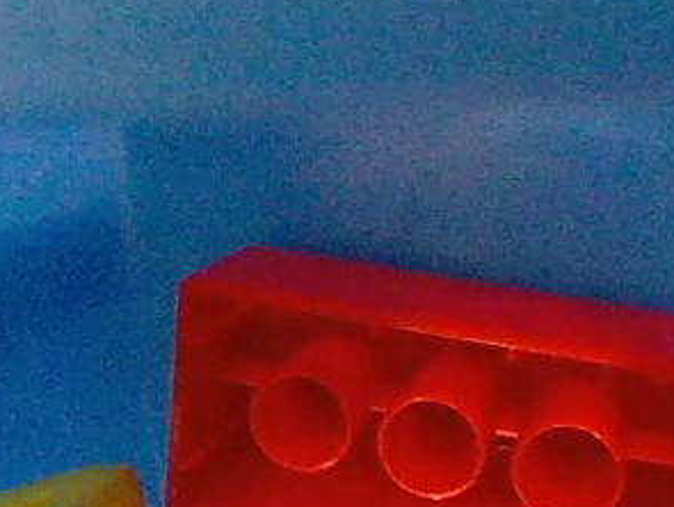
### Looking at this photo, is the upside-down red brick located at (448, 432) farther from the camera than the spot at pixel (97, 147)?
No

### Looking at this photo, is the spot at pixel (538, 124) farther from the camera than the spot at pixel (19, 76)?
No

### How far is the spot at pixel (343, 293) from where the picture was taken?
About 4.5 inches.

